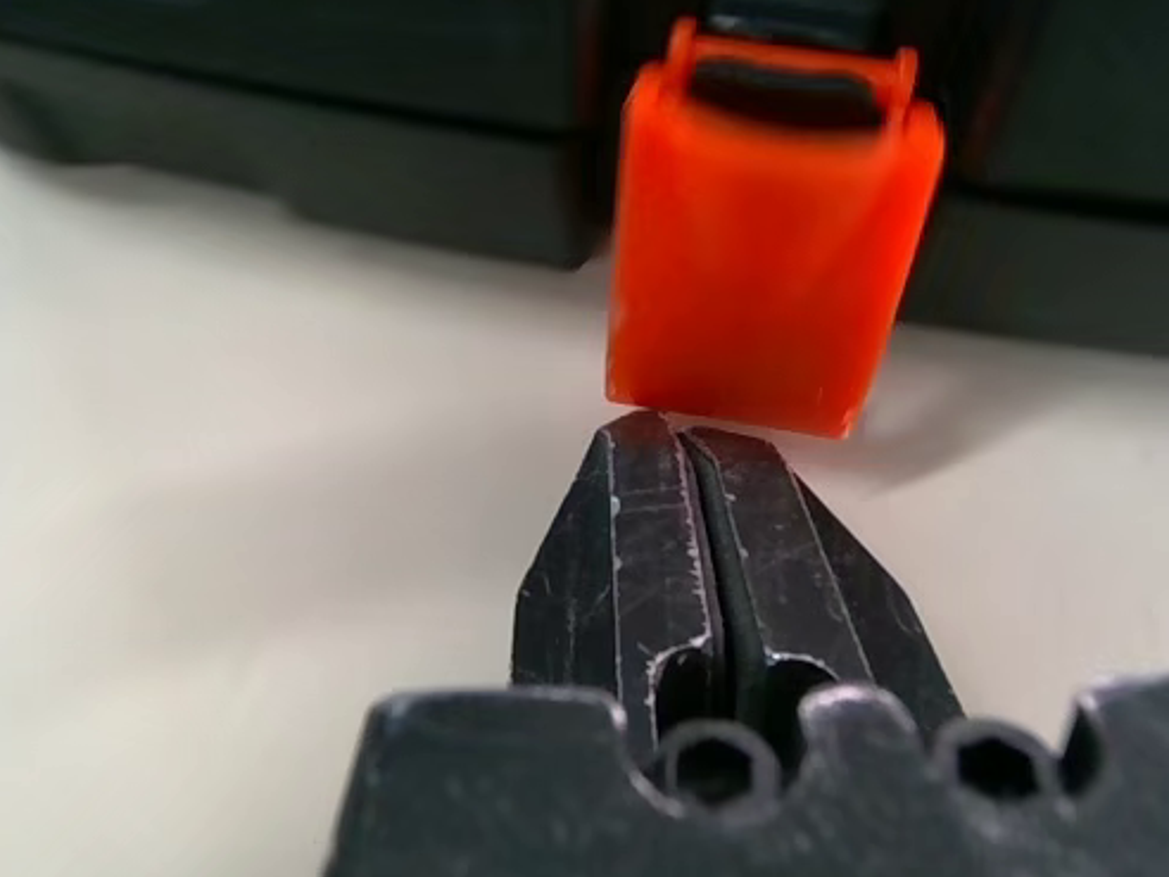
> narrower than 45 millimeters, the latch?
Yes.
